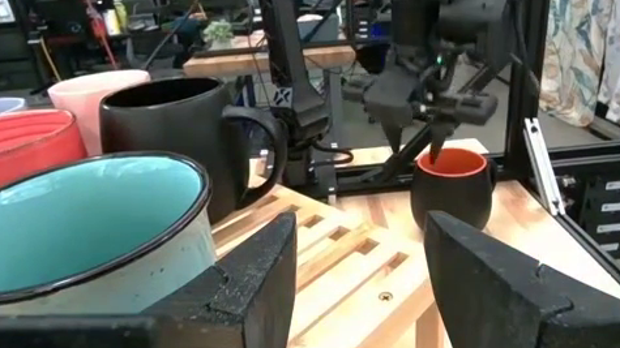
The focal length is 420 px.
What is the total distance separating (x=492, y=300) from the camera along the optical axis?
0.072 metres

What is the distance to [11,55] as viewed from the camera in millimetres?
3701

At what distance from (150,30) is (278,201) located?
3480 mm

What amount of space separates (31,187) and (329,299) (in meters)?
0.164

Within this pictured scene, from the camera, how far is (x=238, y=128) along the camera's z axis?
332 mm

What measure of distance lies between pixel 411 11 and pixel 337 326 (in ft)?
1.093

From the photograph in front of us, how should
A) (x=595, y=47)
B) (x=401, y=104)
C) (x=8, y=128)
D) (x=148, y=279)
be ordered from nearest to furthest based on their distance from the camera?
(x=148, y=279) < (x=8, y=128) < (x=401, y=104) < (x=595, y=47)

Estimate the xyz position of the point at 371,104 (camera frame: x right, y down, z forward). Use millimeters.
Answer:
(71, -80, 484)

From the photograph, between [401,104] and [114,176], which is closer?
[114,176]

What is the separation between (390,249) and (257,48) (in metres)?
1.642

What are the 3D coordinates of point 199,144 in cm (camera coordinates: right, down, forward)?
(-7.8, -2.1, 30.0)

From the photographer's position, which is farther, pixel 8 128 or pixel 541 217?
pixel 541 217

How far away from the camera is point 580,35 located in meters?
3.338

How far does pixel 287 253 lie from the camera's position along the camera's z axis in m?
0.088

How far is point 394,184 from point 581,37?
140.02 inches

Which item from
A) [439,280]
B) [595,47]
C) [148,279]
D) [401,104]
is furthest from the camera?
[595,47]

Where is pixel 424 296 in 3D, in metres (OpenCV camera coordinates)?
(0.069, 0.073, 0.254)

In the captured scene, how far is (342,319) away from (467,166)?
0.357 m

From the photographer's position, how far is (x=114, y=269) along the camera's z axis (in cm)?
13.8

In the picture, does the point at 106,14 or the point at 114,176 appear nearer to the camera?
the point at 114,176

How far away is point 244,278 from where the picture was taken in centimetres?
7.1

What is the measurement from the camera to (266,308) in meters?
0.073

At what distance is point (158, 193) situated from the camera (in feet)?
0.618
